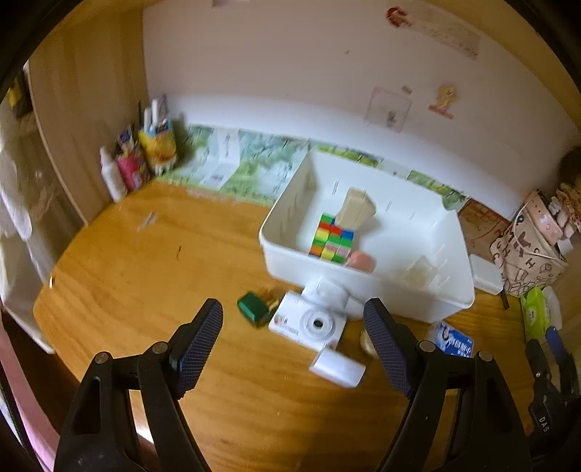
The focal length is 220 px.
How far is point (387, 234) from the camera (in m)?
0.402
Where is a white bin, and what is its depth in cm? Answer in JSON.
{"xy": [412, 225], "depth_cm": 42.6}
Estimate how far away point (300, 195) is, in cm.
42.2
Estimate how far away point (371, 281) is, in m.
0.245
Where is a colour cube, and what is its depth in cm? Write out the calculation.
Pixel: (333, 241)
Edges: (315, 233), (352, 245)
Apparent size = √((352 − 315)² + (245 − 233)²) = 39 px
Actual size ≈ 5.4 cm
Distance = focal length × actual size ÷ apparent size = 220 × 5.4 ÷ 39 = 30.5 cm
